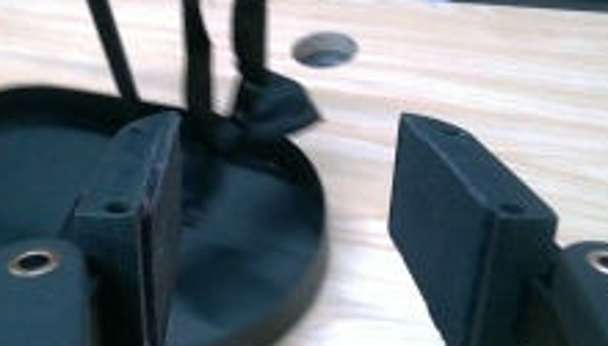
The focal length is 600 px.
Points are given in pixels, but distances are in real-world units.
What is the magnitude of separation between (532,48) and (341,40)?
5.36 inches

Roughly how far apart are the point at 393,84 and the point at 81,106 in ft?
0.709

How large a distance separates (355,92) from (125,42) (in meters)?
0.209

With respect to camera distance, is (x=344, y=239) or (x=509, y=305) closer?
(x=509, y=305)

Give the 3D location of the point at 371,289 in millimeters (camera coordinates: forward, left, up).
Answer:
(305, -32, -57)

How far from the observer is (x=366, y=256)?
32.0cm

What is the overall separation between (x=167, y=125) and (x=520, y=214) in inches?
2.09

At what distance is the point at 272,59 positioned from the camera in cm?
45.7

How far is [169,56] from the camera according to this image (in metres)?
0.473

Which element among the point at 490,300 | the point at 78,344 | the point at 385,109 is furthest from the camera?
the point at 385,109

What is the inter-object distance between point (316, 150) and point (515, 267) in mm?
304

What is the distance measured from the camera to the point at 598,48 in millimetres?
433

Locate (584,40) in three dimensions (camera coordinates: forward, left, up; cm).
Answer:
(44.1, -19.6, 9.4)

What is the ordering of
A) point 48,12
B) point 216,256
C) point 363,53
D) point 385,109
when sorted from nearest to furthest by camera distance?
point 216,256 → point 385,109 → point 363,53 → point 48,12

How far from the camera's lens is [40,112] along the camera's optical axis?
0.418 m

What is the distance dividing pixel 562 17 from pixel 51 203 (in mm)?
387

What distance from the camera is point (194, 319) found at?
295 mm

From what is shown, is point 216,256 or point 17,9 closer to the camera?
point 216,256

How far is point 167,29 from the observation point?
0.503 meters

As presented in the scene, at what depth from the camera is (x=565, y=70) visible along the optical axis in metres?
0.417

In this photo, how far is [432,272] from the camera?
91mm

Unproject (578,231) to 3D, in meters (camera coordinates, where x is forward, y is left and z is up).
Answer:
(0.323, -0.138, -0.029)

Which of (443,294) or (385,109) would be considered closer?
(443,294)
